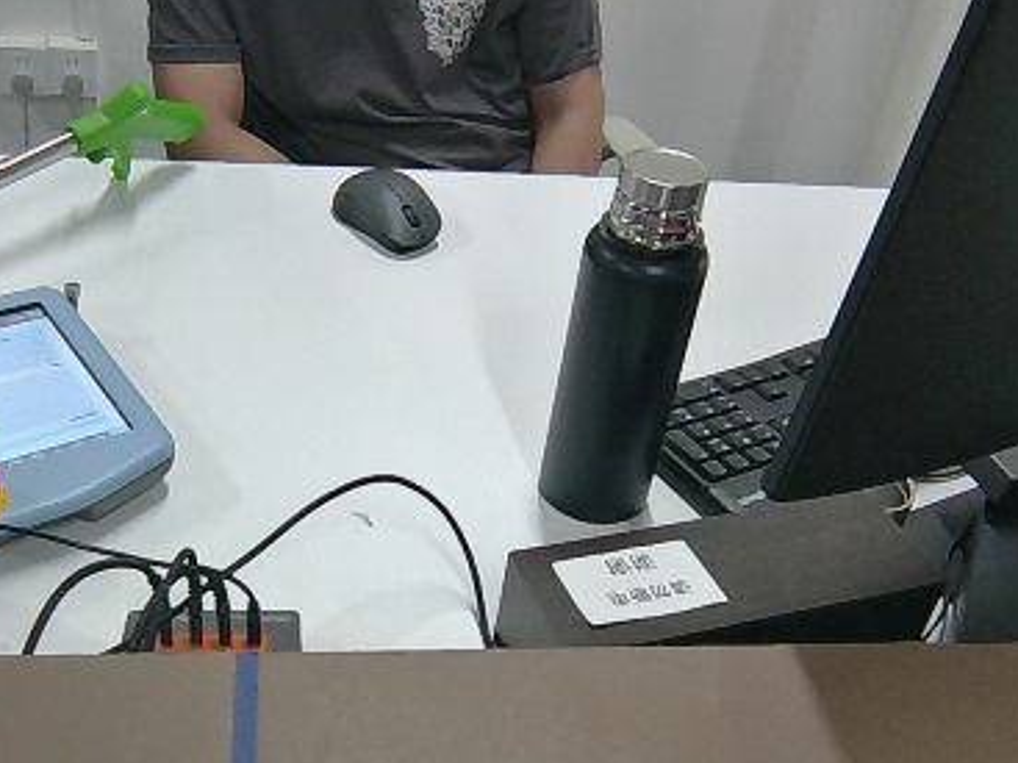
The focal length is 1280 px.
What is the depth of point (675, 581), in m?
0.640
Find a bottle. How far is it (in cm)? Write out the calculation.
Position in the image: (644, 262)
Edge pixels: (594, 519), (666, 151)
Size in pixels = √((666 - 594)² + (519 - 151)²) = 375 px
True size ≈ 21.0 cm
Distance = focal length · true size / size in pixels = 1280 · 21.0 / 375 = 71.7 cm
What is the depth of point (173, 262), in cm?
93.7
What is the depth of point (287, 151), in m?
1.354
